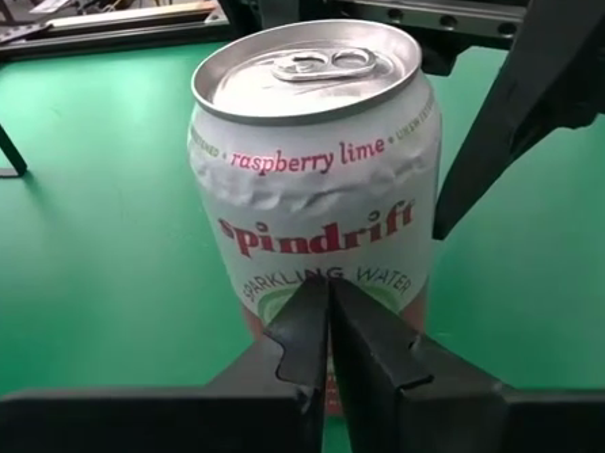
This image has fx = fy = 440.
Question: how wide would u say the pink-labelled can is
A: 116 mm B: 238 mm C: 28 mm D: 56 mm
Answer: D: 56 mm

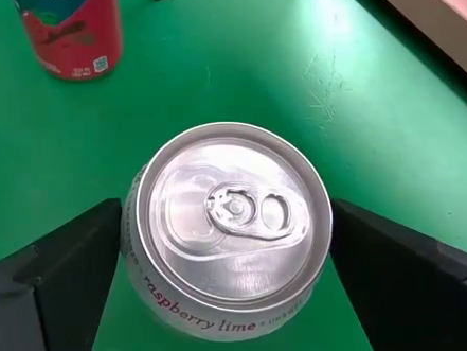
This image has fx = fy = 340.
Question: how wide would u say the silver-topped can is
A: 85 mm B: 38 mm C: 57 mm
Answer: C: 57 mm

